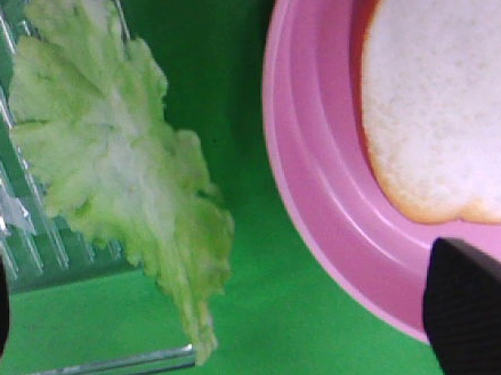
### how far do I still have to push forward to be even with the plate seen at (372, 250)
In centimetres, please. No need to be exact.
about 8 centimetres

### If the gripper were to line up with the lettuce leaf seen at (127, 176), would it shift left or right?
left

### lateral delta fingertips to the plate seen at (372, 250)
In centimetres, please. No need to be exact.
right by 6 centimetres

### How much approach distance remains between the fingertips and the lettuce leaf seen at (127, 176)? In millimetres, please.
about 70 millimetres

